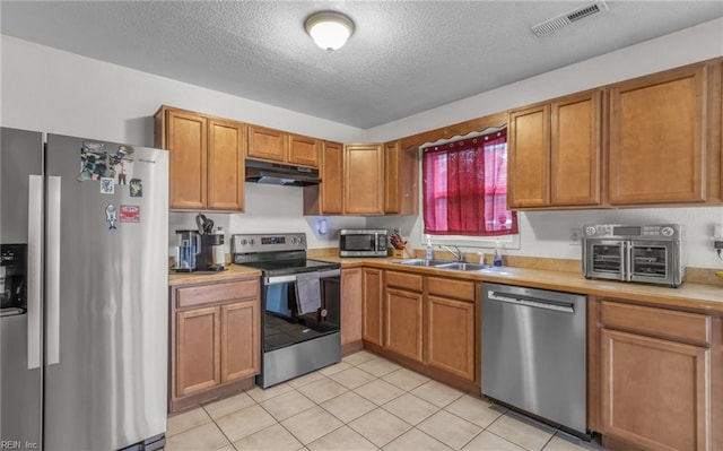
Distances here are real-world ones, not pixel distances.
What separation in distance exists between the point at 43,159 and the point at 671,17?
12.0 feet

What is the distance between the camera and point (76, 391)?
179 cm

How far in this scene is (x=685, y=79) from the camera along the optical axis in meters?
1.98

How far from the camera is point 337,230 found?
415cm

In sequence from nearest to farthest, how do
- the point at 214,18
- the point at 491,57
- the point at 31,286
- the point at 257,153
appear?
the point at 31,286, the point at 214,18, the point at 491,57, the point at 257,153

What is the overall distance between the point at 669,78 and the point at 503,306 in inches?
67.8

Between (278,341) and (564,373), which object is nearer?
(564,373)

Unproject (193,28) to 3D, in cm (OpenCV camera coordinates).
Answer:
(-109, -128, 219)

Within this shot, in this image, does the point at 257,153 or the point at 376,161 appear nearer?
the point at 257,153

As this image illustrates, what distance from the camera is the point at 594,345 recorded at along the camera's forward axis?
201 cm

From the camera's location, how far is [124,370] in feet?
6.32

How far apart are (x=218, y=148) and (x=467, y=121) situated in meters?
2.27

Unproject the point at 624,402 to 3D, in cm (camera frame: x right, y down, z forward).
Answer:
(149, 100, 190)

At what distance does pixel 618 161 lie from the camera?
2215 millimetres

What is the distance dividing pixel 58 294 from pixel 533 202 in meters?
3.05

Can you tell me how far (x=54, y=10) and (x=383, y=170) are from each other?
2.84 metres

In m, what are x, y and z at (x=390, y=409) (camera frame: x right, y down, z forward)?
(0.21, 1.33, 2.43)

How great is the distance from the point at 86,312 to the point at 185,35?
1.82 m

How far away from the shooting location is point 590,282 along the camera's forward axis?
7.23 ft

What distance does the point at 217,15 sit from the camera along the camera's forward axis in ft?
6.67

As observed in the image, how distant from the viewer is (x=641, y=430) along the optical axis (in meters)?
1.85

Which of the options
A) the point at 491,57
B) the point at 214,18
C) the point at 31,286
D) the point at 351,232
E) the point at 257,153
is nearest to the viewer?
the point at 31,286

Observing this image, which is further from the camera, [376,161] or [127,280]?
[376,161]
